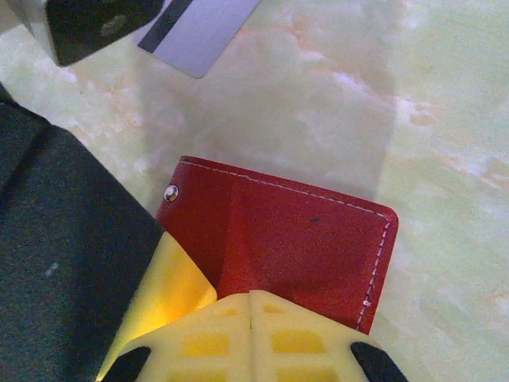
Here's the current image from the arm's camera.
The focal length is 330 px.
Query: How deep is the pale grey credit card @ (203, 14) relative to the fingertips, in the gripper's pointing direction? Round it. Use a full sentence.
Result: The pale grey credit card @ (203, 14) lies ahead of the gripper tips, along the gripper axis, by 5 in.
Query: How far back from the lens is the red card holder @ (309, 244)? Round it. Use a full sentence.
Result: The red card holder @ (309, 244) appears at a camera distance of 4 in.
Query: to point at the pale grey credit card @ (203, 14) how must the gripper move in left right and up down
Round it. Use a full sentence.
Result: Depth aside, aligning with the pale grey credit card @ (203, 14) needs a move of 1 in left and 3 in up.
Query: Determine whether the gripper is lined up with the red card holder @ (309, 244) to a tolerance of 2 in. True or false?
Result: True.
